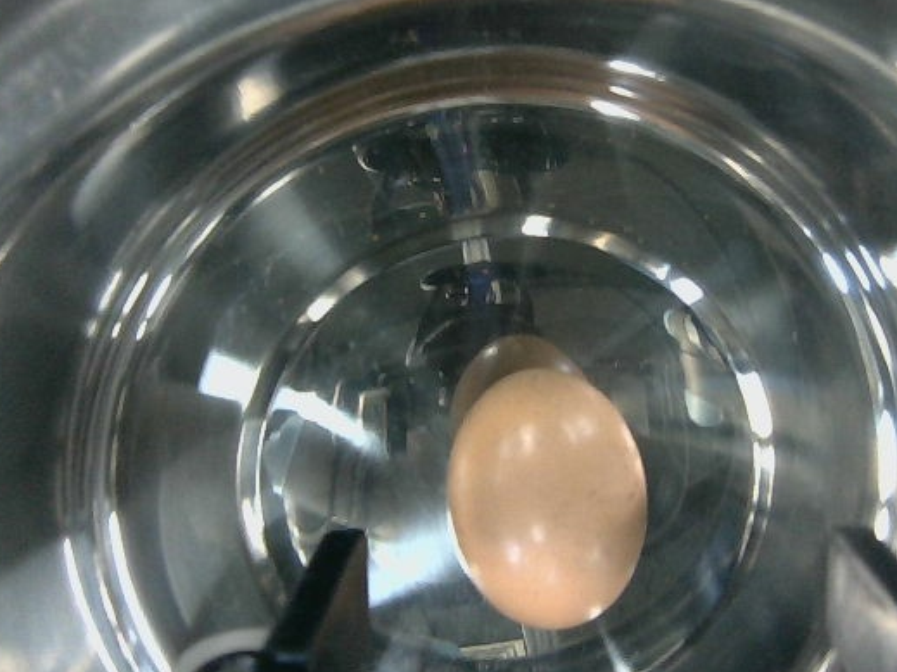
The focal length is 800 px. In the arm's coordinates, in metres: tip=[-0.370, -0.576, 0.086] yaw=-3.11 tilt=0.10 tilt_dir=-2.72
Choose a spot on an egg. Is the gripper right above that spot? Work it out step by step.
Egg: at (545, 493)
Spot straight below the gripper: (592, 549)
Gap right in the picture ≈ -0.010 m
Gap up in the picture ≈ 0.012 m
Picture right, in the arm's axes = (cos(yaw), sin(yaw)) = (cos(-3.11), sin(-3.11)) = (-1.000, -0.032)
Picture up, in the arm's axes = (-sin(yaw), cos(yaw)) = (0.032, -1.000)
Move = gap right × picture right + gap up × picture up = -0.010 × (-1.000, -0.032) + 0.012 × (0.032, -1.000) = (0.010, -0.012) m
New position = tip + move = (-0.370, -0.576) + (0.010, -0.012) = (-0.360, -0.588) m
Distance to move = √(0.010² + (-0.012)²) = 0.016 m
Lined up (within 0.02 m)? 0.016 < 0.02, so yes
